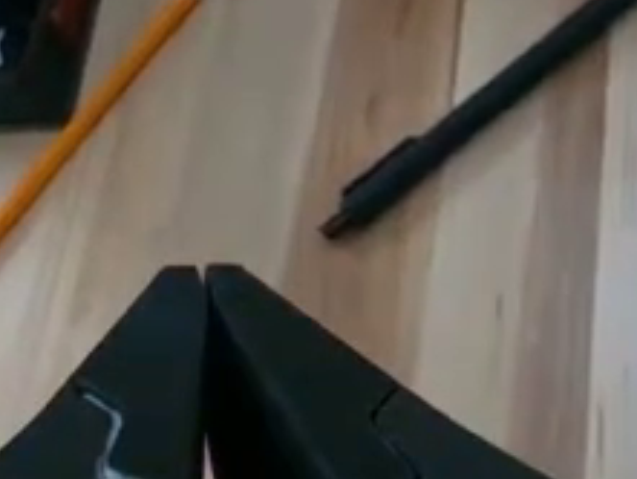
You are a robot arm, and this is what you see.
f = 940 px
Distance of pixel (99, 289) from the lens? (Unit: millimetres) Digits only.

305

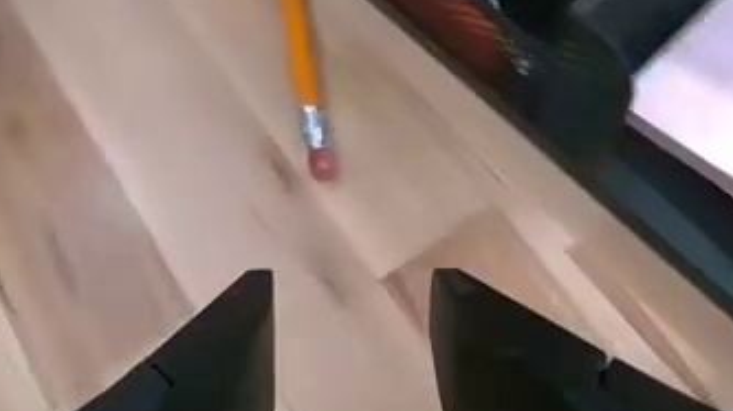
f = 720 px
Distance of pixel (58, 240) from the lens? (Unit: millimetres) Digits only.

190

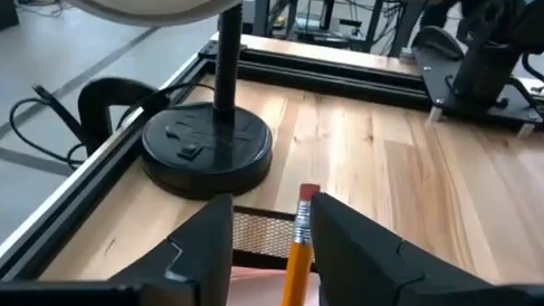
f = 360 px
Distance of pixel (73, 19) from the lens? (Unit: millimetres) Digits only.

3215

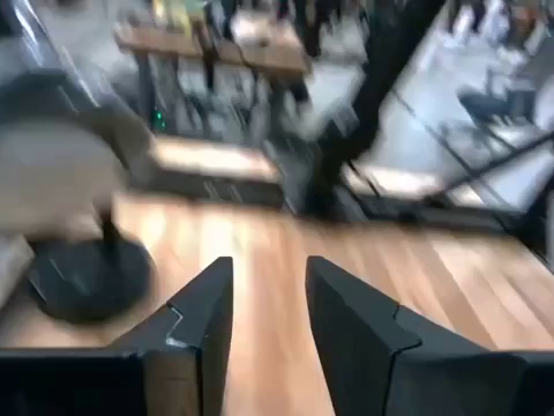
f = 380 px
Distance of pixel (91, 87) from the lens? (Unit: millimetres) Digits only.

186

